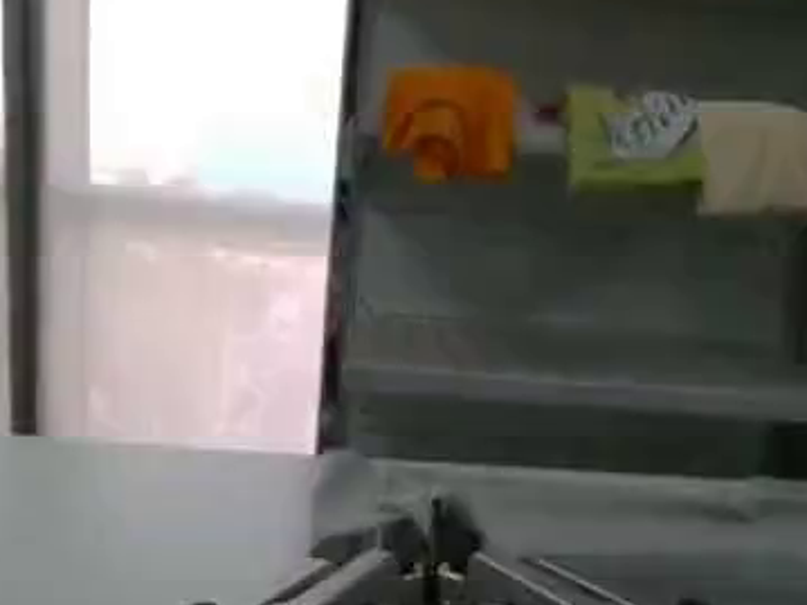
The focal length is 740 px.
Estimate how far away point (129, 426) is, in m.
1.72
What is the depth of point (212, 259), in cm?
163.6
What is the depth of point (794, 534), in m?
0.48
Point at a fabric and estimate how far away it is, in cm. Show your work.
Pixel: (450, 109)
Edges: (385, 124), (513, 124)
Span in pixels = 513 − 385 = 128 px
Real span ≈ 17.7 cm
Distance from the camera = focal length × real span / span in pixels = 740 × 17.7 / 128 = 102.3 cm
